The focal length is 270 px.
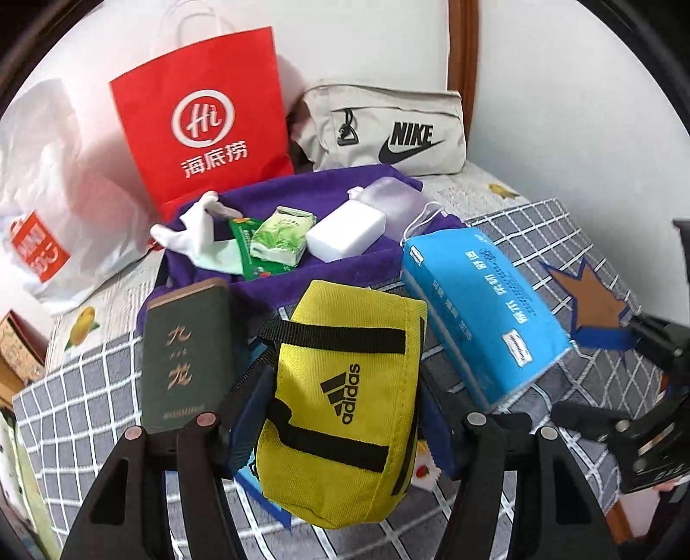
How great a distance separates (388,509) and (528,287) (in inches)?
7.75

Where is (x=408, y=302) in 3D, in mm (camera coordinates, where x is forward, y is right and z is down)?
(116, 30, 1)

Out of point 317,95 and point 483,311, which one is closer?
point 483,311

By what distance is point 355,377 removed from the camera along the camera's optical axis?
4.22 inches

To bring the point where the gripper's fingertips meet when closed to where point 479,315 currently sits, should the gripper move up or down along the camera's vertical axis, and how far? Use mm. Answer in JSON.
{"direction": "up", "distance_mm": 23}

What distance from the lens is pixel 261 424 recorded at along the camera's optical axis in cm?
9.4

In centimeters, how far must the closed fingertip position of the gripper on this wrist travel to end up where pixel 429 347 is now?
12.0

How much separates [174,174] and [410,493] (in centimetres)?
45.0

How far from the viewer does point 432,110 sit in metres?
0.370

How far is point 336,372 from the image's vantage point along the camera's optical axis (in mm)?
110

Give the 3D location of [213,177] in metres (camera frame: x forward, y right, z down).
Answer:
(0.326, -0.185, -0.178)

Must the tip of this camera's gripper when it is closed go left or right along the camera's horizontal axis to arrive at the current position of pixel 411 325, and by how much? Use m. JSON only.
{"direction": "right", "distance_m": 0.030}

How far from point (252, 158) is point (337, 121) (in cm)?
14.5

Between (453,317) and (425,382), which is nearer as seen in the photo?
(425,382)

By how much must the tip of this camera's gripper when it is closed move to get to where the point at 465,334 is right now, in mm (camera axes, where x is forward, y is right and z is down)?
(45, 90, -9)

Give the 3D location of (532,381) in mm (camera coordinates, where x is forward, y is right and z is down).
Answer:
(140, 132, 56)

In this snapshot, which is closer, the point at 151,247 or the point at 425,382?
the point at 425,382

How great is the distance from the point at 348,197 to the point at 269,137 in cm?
14.9

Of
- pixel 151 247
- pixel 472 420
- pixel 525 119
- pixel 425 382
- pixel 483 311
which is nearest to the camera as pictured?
pixel 472 420

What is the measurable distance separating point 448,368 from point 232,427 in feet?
0.610

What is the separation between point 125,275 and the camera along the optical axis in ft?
0.974

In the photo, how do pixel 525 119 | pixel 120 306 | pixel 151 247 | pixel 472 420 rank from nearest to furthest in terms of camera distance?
pixel 472 420, pixel 120 306, pixel 151 247, pixel 525 119

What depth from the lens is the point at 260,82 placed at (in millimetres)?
252

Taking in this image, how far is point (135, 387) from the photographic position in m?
0.184

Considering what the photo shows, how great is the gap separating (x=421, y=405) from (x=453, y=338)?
0.114 m

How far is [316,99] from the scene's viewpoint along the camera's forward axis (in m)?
0.329

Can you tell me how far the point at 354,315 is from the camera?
0.114 metres
